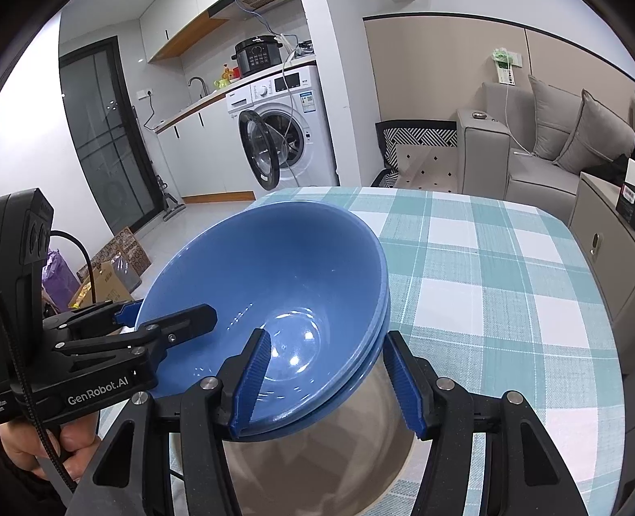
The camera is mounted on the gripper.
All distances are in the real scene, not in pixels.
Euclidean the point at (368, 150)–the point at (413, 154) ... 416 millimeters
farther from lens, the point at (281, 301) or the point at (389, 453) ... the point at (281, 301)
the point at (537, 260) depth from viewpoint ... 253 millimeters
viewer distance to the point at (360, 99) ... 1158 millimeters
